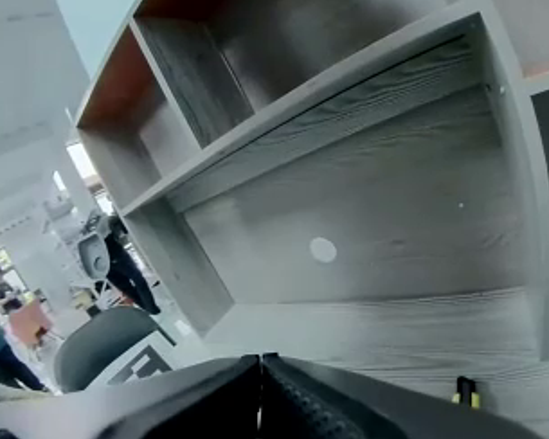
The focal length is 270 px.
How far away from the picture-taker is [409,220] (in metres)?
0.362

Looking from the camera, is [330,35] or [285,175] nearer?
[330,35]

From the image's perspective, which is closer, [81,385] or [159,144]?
[159,144]

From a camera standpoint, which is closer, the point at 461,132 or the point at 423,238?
the point at 461,132

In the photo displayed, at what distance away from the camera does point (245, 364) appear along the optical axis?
0.314 feet

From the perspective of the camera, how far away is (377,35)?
275mm

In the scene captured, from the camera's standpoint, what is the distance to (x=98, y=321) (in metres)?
0.903

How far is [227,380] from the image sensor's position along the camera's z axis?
0.272ft

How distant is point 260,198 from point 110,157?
336 millimetres

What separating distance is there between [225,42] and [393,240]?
39.7 cm

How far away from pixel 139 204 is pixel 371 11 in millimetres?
460

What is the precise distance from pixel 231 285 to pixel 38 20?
2565mm

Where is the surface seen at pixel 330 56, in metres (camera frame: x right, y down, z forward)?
(0.073, -0.208, 0.314)

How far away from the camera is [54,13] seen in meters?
1.477

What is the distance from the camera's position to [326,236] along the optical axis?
0.450 metres

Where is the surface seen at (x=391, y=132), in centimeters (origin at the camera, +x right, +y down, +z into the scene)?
(14.8, -11.0, 32.0)

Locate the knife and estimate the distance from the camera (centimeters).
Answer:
(467, 389), 22.3 centimeters

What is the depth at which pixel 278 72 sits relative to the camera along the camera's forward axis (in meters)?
0.359
